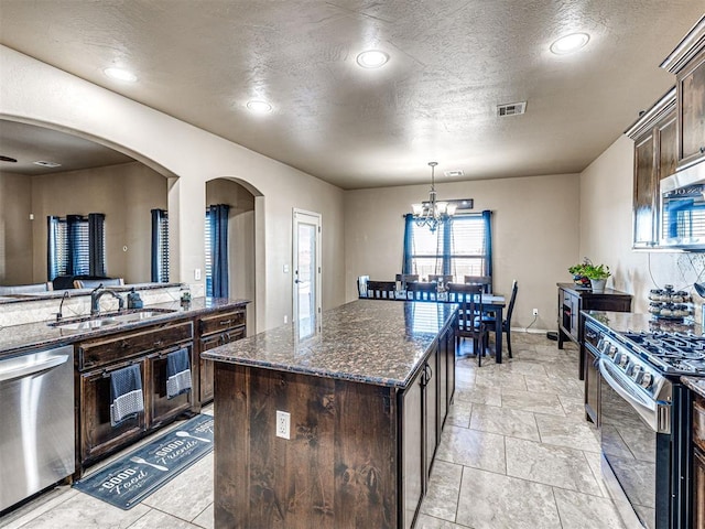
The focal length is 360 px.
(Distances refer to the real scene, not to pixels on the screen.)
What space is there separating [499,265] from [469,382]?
3233 mm

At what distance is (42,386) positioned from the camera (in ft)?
6.47

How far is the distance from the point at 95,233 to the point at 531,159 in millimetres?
6898

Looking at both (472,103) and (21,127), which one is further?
(21,127)

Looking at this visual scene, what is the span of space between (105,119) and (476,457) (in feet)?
12.8

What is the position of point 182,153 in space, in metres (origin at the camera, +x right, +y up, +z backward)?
(-1.75, 1.14, -3.66)

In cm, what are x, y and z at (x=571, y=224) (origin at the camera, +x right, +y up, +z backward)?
(375, 69, -611)

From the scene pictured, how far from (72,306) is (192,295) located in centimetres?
113

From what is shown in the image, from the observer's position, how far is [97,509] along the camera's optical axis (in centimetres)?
195

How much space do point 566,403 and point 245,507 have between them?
3000 mm

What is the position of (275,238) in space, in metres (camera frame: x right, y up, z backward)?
(-1.12, 0.38, -5.21)

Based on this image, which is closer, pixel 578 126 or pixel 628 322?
pixel 628 322

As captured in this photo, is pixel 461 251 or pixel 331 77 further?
pixel 461 251

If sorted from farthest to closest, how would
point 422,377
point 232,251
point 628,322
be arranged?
point 232,251 > point 628,322 > point 422,377

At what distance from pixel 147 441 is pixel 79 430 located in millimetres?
585

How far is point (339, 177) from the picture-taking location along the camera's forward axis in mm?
6391

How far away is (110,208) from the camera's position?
5.83m

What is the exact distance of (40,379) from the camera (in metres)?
1.96

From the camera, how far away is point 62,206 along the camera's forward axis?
6.19m

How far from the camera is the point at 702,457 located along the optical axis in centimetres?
132

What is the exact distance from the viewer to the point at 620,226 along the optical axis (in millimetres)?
4168

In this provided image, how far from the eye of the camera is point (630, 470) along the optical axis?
5.84 feet

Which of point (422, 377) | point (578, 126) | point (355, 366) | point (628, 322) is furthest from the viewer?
point (578, 126)
